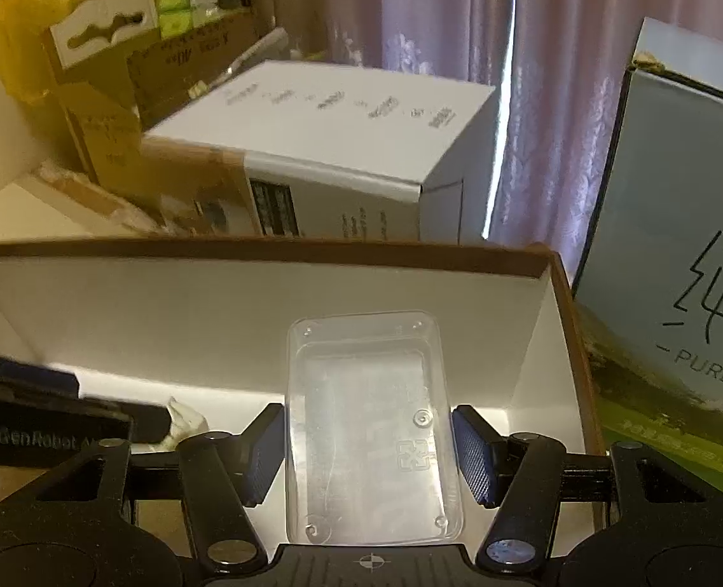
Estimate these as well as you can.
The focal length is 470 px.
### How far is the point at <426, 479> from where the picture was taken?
4.7in

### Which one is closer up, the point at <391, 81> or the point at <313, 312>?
The point at <313, 312>

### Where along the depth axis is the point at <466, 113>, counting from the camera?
9.4in

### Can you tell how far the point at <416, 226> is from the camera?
7.9in

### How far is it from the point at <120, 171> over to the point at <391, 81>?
34.8in

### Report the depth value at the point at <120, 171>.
37.2in

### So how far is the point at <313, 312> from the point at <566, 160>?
43.5in

